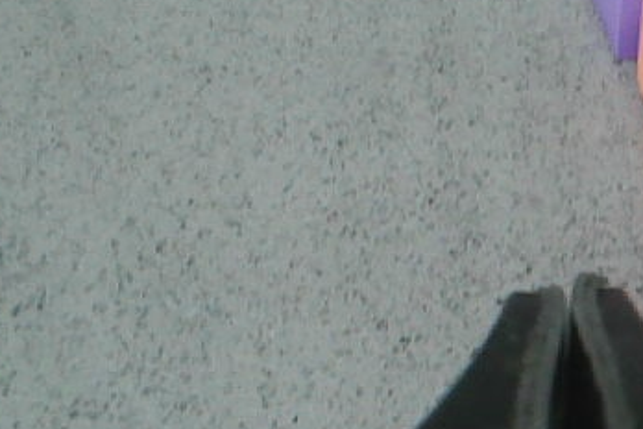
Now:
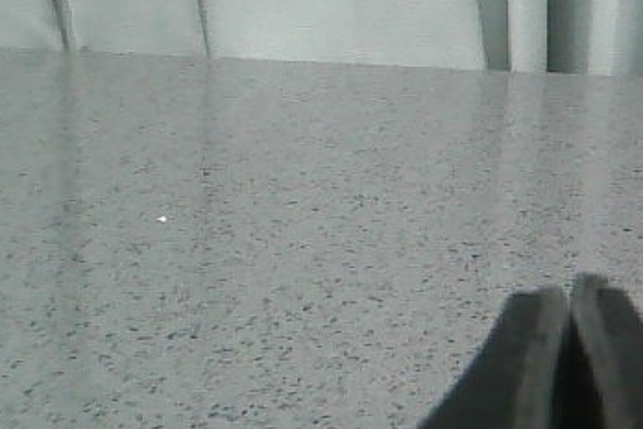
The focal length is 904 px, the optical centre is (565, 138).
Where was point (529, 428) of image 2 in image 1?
on the gripper
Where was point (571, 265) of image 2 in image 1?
[446, 141]
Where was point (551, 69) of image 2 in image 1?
out of view
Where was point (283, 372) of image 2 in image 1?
[145, 345]
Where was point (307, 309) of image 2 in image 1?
[163, 250]
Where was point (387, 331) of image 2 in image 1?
[251, 270]
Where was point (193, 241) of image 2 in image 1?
[25, 163]
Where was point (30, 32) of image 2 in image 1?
out of view
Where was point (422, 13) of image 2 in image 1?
out of view
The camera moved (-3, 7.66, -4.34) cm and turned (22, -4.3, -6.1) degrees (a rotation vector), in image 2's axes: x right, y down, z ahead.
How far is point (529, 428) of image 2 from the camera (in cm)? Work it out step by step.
Same point in image 1: it moves with the camera, so can't triangulate
Depth by eye ≈ 8.3 cm
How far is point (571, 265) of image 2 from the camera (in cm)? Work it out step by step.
Same point in image 1: (446, 141)
Lens distortion: small
With the camera's turn undone = (446, 141) rotated by (-22, 4.3, 6.1) degrees = (490, 494)
Shift in y = 494 - 265 = 229 px
Pixels from centre = 494 - 138 = 356 px
Depth = (focal length × move down - pixels from centre × move ahead) / shift = (904 × 7.66 - 356 × (-4.34)) / 229 = (6924.64 - (-1545.04)) / 229 = 8469.68 / 229 = 37.0 cm
